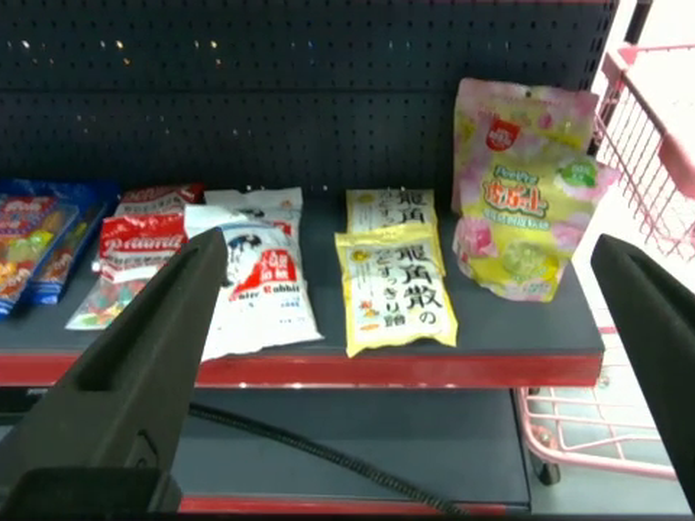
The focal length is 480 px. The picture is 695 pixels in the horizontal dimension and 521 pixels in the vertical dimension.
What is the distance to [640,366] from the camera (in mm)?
103

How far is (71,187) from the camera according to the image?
720mm

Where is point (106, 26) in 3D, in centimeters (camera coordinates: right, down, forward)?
(-28.8, -28.0, 59.6)

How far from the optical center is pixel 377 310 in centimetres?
55.0

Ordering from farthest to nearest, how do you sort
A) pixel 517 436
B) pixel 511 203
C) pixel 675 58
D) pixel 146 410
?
pixel 517 436 > pixel 675 58 > pixel 511 203 > pixel 146 410

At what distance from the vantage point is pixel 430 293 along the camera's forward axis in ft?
1.837

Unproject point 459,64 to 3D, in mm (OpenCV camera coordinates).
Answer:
(139, -241, 586)

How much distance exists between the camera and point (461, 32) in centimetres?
56.1

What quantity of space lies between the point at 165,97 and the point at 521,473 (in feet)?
2.636

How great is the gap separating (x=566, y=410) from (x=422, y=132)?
2.042 ft

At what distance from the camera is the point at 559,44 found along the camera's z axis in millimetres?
559

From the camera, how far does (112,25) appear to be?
594 millimetres

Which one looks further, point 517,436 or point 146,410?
point 517,436

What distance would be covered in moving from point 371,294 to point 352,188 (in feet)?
0.720

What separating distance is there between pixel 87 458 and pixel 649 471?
0.965 meters

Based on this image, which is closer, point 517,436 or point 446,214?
point 446,214

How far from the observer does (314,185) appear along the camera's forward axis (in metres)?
0.726

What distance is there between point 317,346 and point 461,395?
45.9cm

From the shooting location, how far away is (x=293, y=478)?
2.671 ft

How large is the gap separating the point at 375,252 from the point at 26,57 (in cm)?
50.4

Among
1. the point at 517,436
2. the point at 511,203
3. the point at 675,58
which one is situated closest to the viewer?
the point at 511,203

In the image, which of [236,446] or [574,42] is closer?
[574,42]

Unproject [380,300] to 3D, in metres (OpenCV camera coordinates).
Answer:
(0.039, 0.048, 0.559)
